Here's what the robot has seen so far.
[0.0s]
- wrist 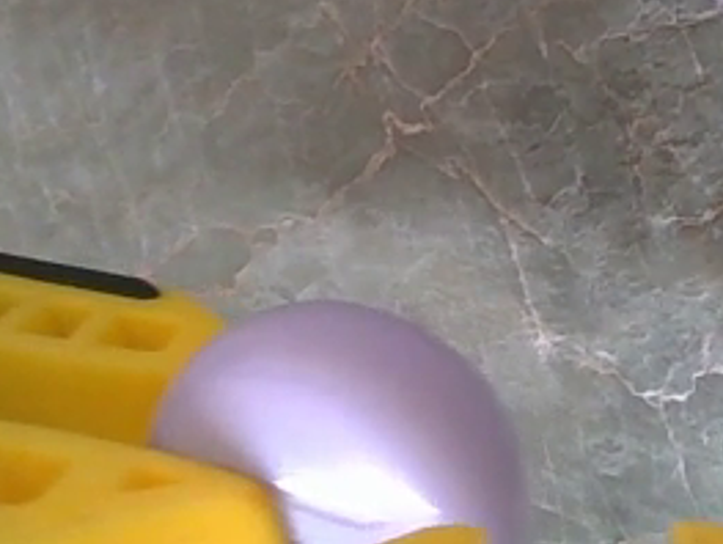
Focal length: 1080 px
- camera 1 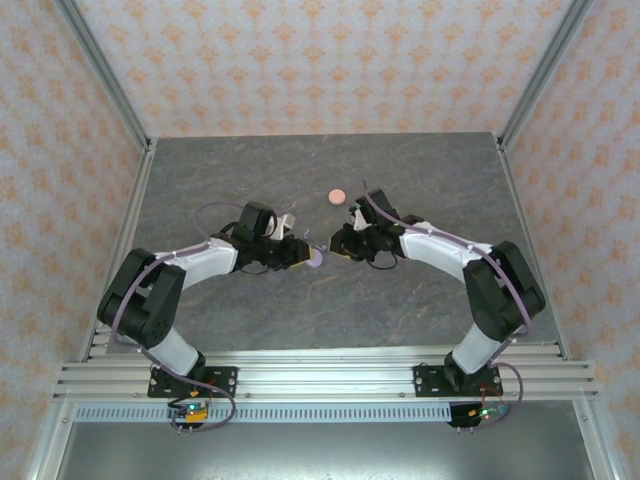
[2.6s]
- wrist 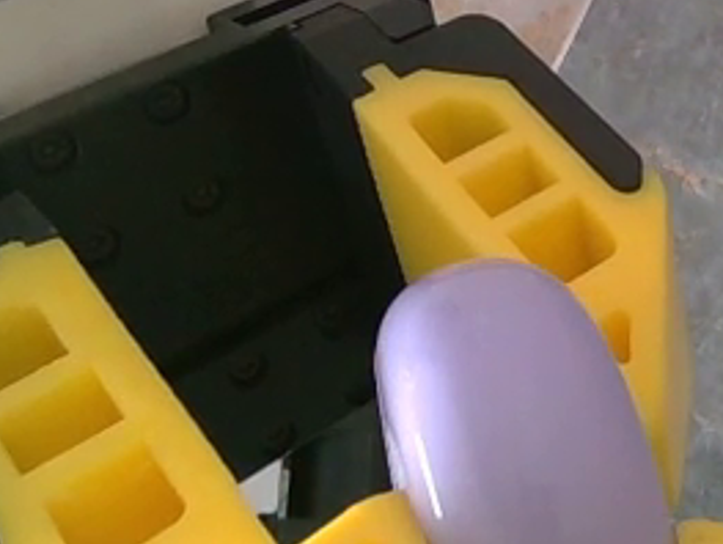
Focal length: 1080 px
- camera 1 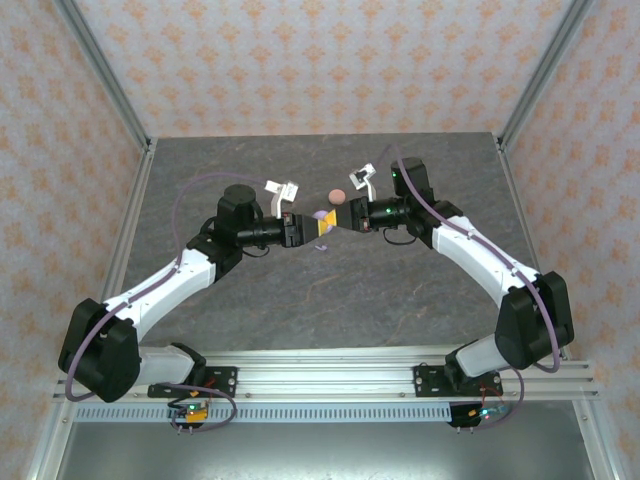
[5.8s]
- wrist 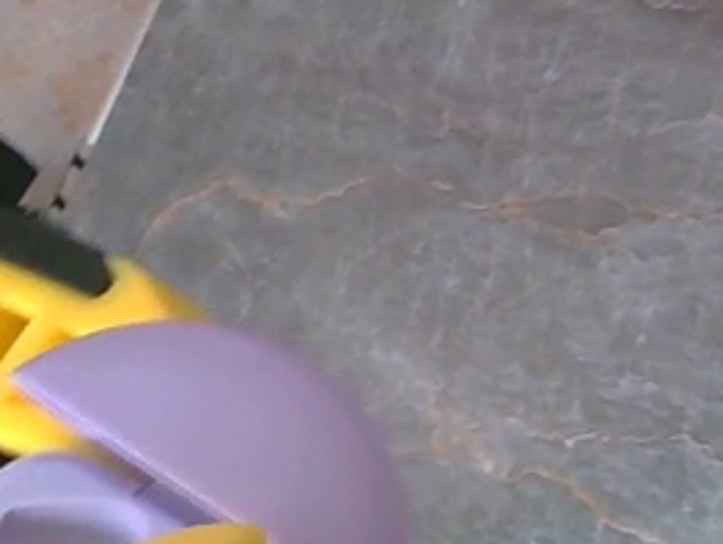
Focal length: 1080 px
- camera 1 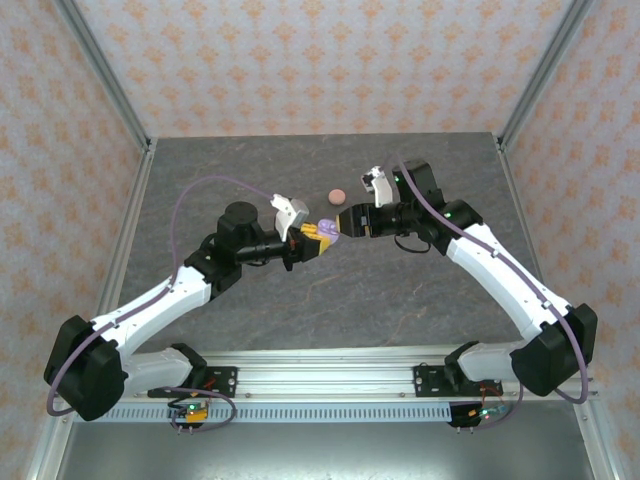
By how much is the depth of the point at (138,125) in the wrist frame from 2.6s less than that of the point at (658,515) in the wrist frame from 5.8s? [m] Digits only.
0.209
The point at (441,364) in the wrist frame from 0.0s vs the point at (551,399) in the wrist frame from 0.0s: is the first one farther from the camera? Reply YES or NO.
NO
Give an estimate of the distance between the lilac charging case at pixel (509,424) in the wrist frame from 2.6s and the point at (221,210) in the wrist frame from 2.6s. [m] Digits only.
0.088
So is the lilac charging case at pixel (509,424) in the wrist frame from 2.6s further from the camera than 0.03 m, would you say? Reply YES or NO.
YES
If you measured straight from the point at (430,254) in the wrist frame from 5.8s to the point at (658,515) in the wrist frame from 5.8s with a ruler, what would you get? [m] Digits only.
0.154
